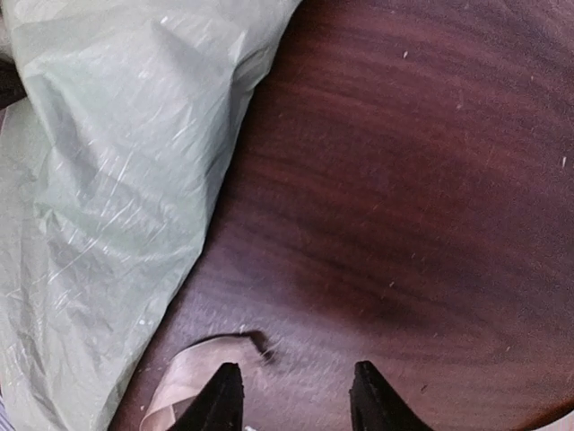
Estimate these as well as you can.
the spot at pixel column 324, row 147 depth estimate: 14.0 centimeters
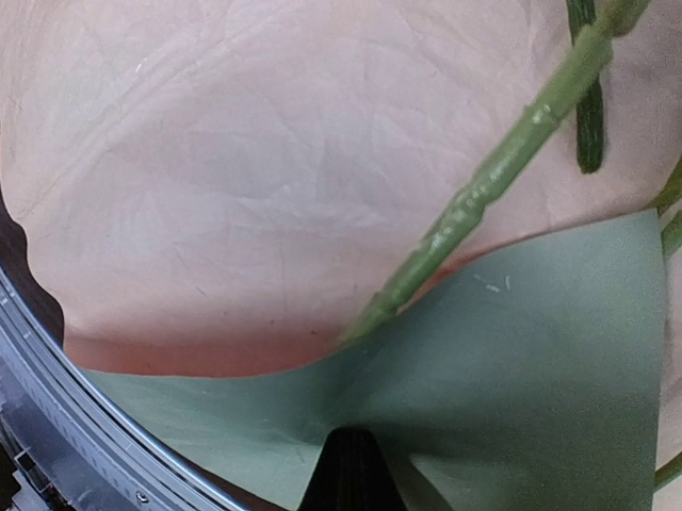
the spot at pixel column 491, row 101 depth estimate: 5.5 centimeters
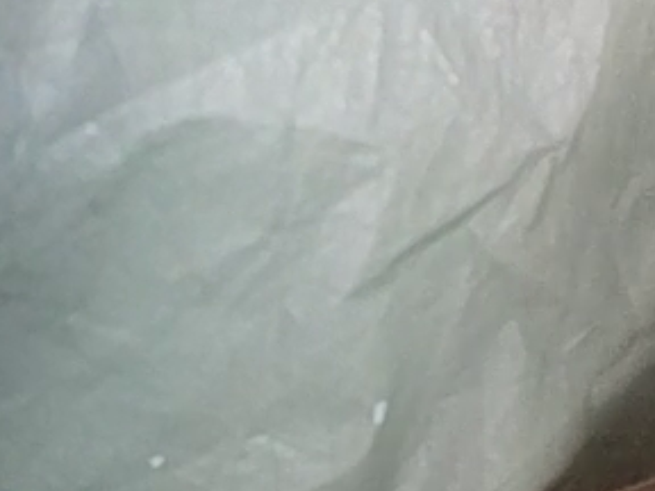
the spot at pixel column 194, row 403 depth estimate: 10.1 centimeters
